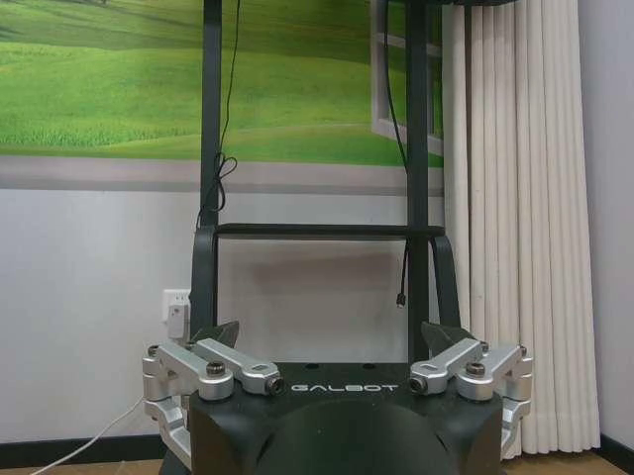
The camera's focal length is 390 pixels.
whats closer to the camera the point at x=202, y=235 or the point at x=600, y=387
the point at x=202, y=235
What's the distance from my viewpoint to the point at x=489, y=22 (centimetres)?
99.6 cm
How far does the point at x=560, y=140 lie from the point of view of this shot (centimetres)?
100.7 cm
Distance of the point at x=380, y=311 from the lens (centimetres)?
108.8 cm
